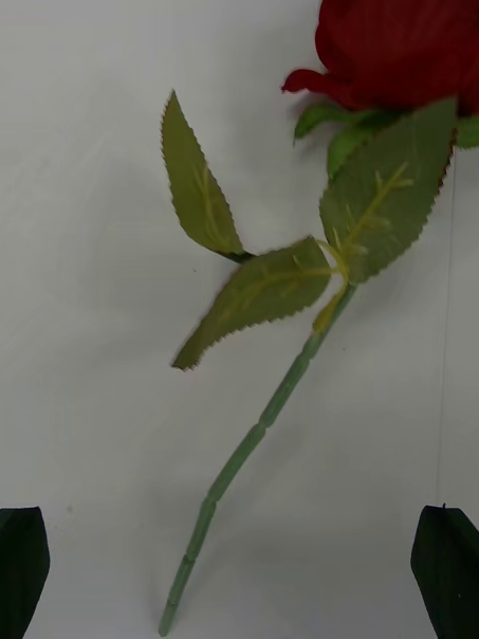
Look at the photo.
**Give the depth of the spot at (x=275, y=433) relative to the camera.
(A) 290 mm
(B) 185 mm**
(B) 185 mm

**How far away does the spot at (x=228, y=576) sit from the point where this was shot?
(A) 91 mm
(B) 411 mm
(C) 874 mm
(D) 193 mm**
(D) 193 mm

**In this picture, how far from the camera is the spot at (x=107, y=464)?
(A) 86 mm
(B) 40 mm
(C) 186 mm**
(C) 186 mm

**Please compute the straight-line distance between the spot at (x=295, y=438) and the spot at (x=34, y=230).
(A) 145 mm
(B) 16 mm
(C) 34 mm
(D) 70 mm**
(A) 145 mm

**is the spot at (x=34, y=230) further away than 300 mm from cam
(A) Yes
(B) No**
(B) No

**What's the distance from my viewpoint to the spot at (x=30, y=217)?
(A) 172 mm
(B) 596 mm
(C) 320 mm**
(A) 172 mm

**Camera-to-spot at (x=295, y=438) range?
(A) 186 mm
(B) 399 mm**
(A) 186 mm

